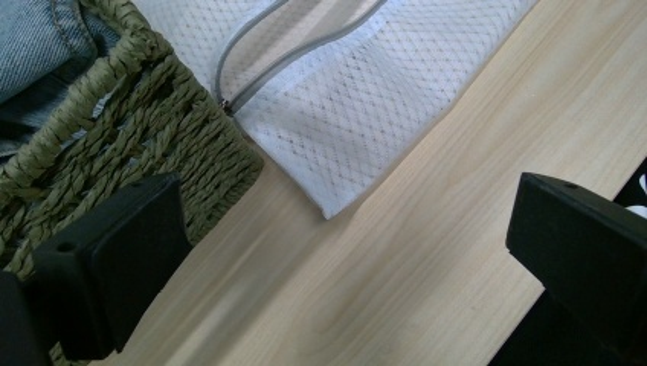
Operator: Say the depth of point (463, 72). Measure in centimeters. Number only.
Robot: 20.1
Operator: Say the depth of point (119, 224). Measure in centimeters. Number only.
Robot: 6.3
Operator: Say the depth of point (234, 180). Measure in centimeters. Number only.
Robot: 18.6
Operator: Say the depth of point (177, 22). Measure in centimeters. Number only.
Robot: 22.6
